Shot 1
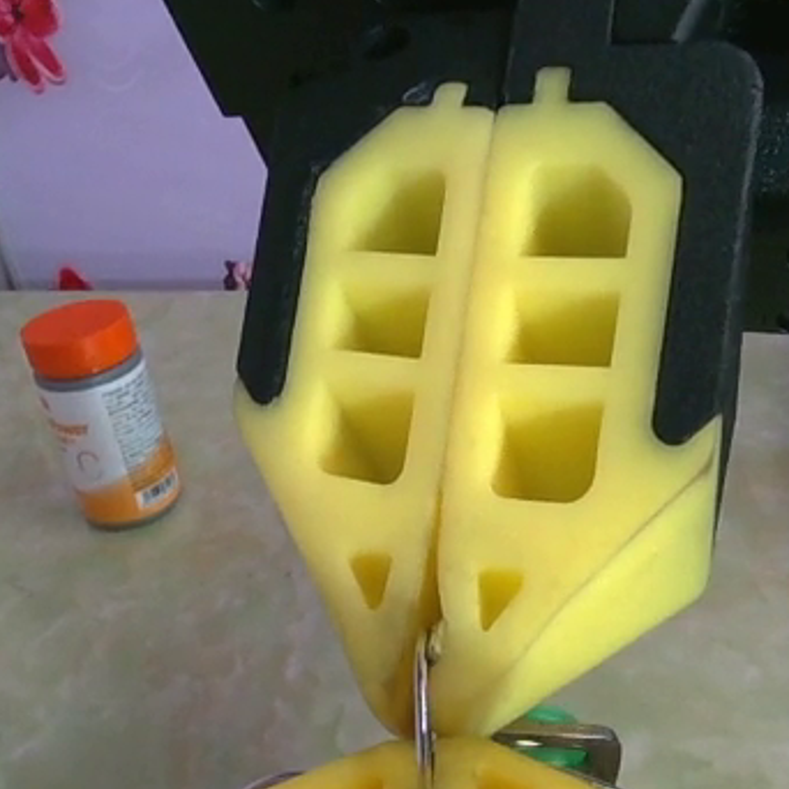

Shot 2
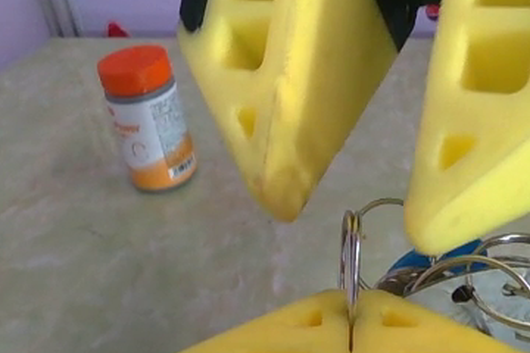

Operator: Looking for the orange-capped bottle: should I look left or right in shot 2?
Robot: left
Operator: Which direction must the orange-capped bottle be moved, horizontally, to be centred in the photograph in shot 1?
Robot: right
